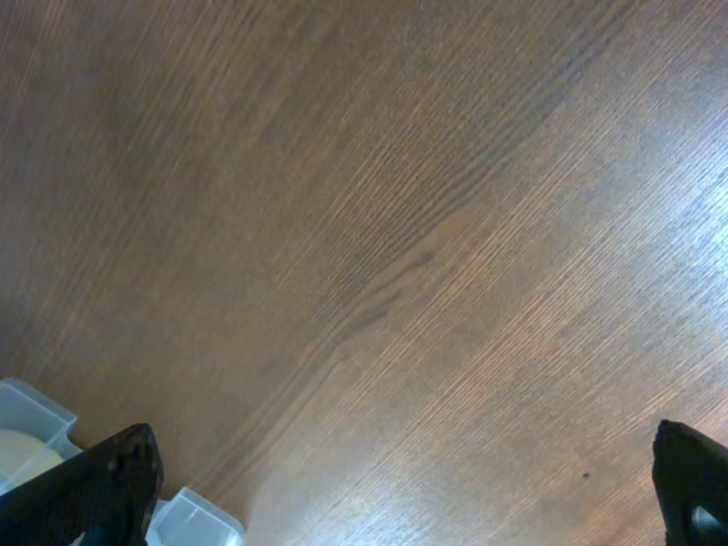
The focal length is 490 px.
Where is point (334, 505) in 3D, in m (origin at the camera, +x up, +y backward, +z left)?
(-0.186, -0.395, 0.023)

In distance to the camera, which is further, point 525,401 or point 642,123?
point 525,401

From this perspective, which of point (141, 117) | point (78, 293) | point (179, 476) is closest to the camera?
point (141, 117)

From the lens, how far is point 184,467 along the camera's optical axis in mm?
411

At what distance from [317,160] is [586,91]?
0.164m

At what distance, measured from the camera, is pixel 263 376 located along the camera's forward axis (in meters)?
0.370

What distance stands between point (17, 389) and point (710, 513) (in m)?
0.476

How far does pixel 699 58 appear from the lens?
25.6 cm

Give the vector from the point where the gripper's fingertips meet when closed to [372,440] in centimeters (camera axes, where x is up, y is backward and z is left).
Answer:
(-9.1, -27.5, -0.1)

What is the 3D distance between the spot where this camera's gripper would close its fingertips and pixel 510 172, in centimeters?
23.5

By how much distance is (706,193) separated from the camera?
27.5 cm

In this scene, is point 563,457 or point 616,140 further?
point 563,457

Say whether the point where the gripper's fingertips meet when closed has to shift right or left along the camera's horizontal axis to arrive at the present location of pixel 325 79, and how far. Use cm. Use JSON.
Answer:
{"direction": "left", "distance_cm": 2.9}

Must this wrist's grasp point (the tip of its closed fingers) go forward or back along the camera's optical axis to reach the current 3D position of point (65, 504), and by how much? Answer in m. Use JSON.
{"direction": "back", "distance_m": 0.018}

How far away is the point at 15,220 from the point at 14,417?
0.160 m

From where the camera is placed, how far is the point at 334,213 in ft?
1.056

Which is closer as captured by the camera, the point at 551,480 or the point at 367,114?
the point at 367,114

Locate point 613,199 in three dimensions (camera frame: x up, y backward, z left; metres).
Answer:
(0.044, -0.286, -0.151)

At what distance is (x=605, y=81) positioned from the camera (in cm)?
26.8

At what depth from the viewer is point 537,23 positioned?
26.7cm

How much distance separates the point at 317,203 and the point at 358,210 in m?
0.027

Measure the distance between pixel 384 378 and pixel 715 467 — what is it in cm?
28.6

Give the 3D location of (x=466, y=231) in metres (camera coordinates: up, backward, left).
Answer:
(0.027, -0.309, -0.065)

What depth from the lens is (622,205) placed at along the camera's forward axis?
28.6cm

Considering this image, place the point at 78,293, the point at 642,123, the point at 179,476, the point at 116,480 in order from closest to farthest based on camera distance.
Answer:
the point at 116,480 < the point at 642,123 < the point at 78,293 < the point at 179,476

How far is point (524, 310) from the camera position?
0.318m

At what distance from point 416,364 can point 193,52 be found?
24.8cm
